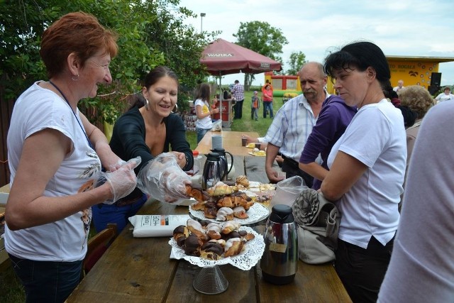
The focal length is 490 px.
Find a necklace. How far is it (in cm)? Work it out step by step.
Pixel: (73, 113)
Edge pixels: (50, 80), (93, 150)
Apparent span = sqrt((93 - 50)^2 + (150 - 80)^2) = 82 px
Physical span ≈ 31.9 cm
Depth = focal length * physical span / apparent span = 490 * 31.9 / 82 = 190.6 cm
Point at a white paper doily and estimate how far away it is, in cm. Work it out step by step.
Pixel: (235, 260)
Edge pixels: (170, 257), (264, 250)
Apparent span = sqrt((264 - 170)^2 + (257 - 250)^2) = 94 px
Physical span ≈ 32.7 cm
Depth = focal length * physical span / apparent span = 490 * 32.7 / 94 = 170.5 cm
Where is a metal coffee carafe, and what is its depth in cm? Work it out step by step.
Pixel: (280, 246)
Edge pixels: (278, 284), (281, 204)
Apparent span = sqrt((281 - 278)^2 + (284 - 204)^2) = 80 px
Physical span ≈ 28.9 cm
Depth = focal length * physical span / apparent span = 490 * 28.9 / 80 = 177.0 cm
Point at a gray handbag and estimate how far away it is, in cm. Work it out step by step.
Pixel: (316, 227)
Edge pixels: (311, 189), (320, 263)
Apparent span = sqrt((320 - 311)^2 + (263 - 189)^2) = 75 px
Physical span ≈ 30.6 cm
Depth = focal length * physical span / apparent span = 490 * 30.6 / 75 = 199.9 cm
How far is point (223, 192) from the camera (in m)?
2.09
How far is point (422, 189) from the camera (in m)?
1.06
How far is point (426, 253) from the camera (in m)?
1.05
